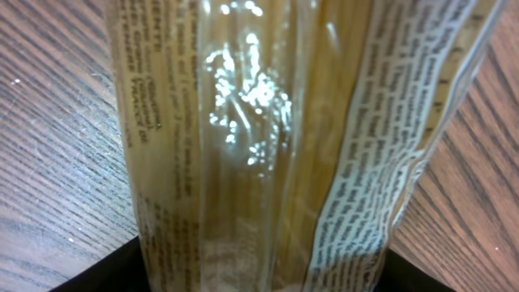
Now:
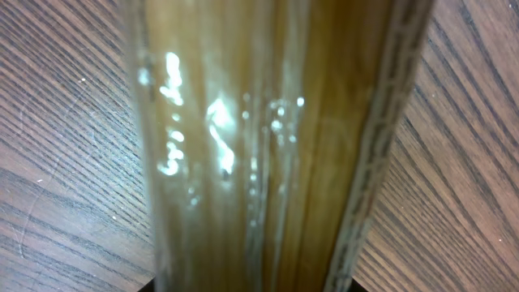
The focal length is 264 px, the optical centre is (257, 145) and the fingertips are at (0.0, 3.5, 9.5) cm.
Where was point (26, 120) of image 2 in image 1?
out of view
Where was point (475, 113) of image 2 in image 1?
[475, 115]
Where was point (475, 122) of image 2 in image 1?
[475, 125]
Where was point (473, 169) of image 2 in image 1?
[472, 176]
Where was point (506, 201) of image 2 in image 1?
[504, 208]
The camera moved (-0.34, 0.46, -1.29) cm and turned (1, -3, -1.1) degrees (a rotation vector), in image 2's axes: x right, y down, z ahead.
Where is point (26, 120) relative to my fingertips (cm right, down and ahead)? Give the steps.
Same point in image 1: out of view, so can't triangulate
Depth by eye ≈ 9.9 cm
Right of the camera = (x − centre x) × depth ÷ focal length = (26 − 257) × 9.9 ÷ 264 = -8.7 cm
Down from the camera = (y − centre y) × depth ÷ focal length = (120 − 145) × 9.9 ÷ 264 = -0.9 cm
Offset = (right, down, depth) − fingertips = (-8.7, -0.9, 9.9) − (0.0, 3.5, 9.5) = (-8.7, -4.4, 0.4) cm
Between the fingers? no
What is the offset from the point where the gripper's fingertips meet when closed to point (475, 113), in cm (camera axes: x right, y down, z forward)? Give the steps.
Same point in image 1: (475, 115)
Lens distortion: small
Corrected for the turn = (475, 115) rotated by (-1, 3, 1.1) degrees = (499, 123)
Disparity in x = 499 − 475 = 24 px
Pixels from centre = 499 − 257 = 242 px
Depth = (focal length × move right − pixels from centre × move ahead) ÷ disparity = (264 × (-0.34) − 242 × (-1.29)) ÷ 24 = (-89.76 − (-312.18)) ÷ 24 = 222.42 ÷ 24 = 9.3 cm
Right of the camera ≈ 7.8 cm
Down from the camera ≈ -1.1 cm
Offset = (right, down, depth) − fingertips = (7.8, -1.1, 9.3) − (0.0, 3.5, 9.5) = (7.8, -4.6, -0.2) cm
Between the fingers? no
